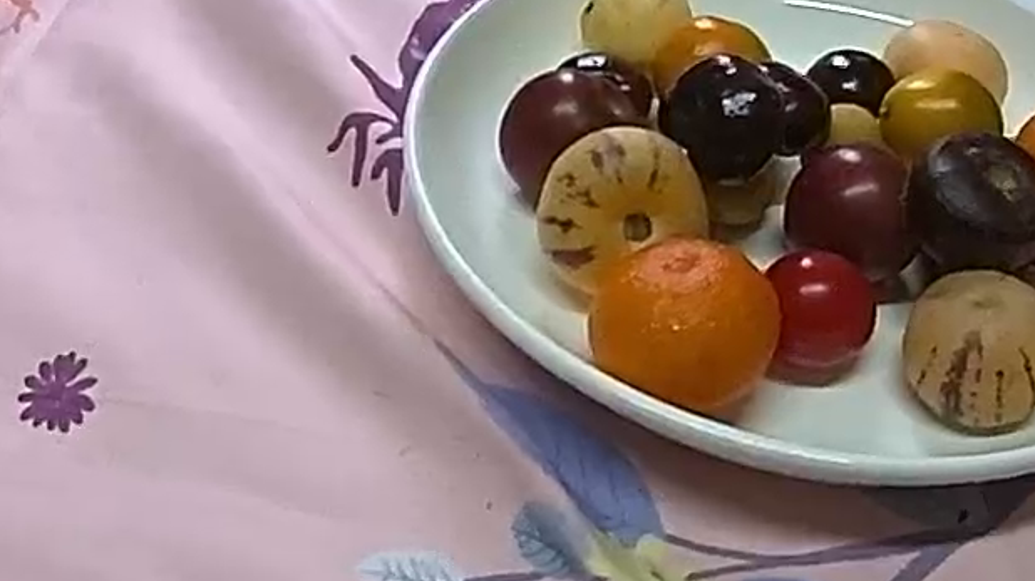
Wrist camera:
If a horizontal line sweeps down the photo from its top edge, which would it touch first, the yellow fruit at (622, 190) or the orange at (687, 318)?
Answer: the yellow fruit
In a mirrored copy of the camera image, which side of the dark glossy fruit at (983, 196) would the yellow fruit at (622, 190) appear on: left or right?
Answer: right
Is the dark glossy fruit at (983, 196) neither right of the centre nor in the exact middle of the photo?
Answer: no
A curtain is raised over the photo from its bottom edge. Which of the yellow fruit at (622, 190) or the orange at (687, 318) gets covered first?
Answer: the orange
